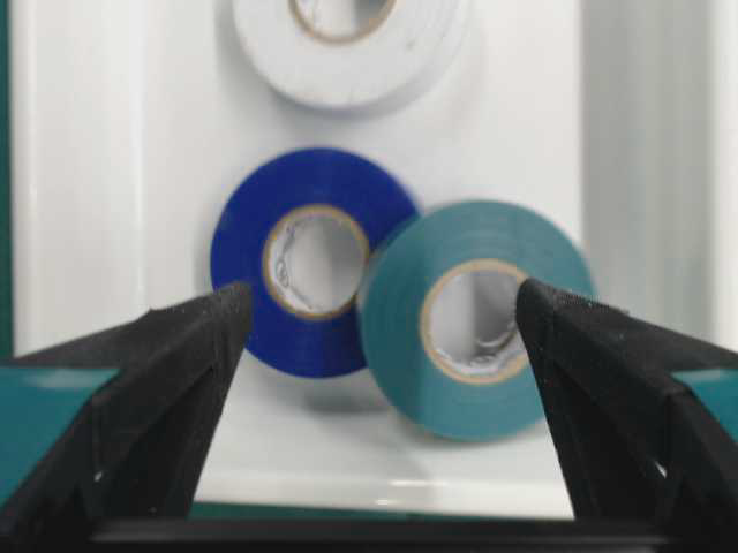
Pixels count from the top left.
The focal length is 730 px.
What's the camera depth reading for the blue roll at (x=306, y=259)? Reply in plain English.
Looking through the camera, the blue roll at (x=306, y=259) is about 247 mm away.
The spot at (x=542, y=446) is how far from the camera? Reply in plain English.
From where the picture was taken, the spot at (x=542, y=446) is about 217 mm away.
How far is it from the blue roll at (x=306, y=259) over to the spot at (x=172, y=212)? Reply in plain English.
The distance of the blue roll at (x=306, y=259) from the spot at (x=172, y=212) is about 56 mm.
